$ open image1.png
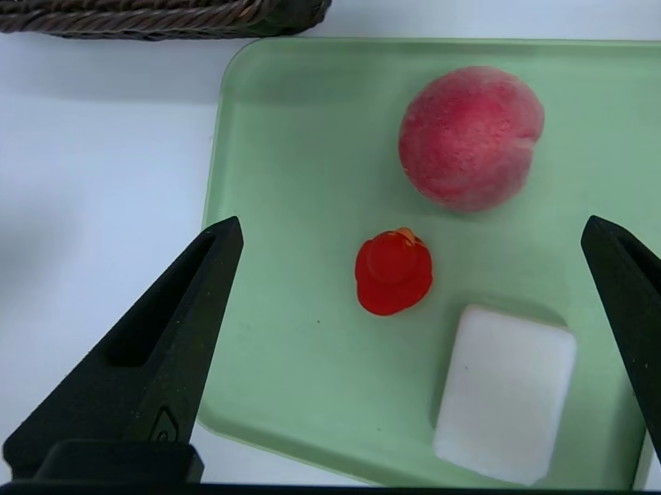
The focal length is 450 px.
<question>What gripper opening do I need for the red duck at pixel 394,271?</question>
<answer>Roughly 4.7 centimeters.</answer>
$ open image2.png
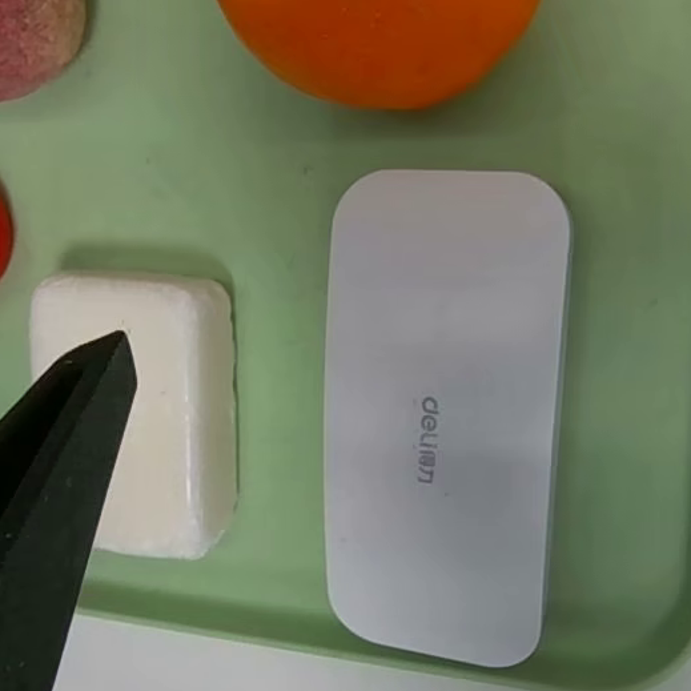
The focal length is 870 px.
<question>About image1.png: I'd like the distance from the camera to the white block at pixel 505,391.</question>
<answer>Roughly 23.1 centimeters.</answer>
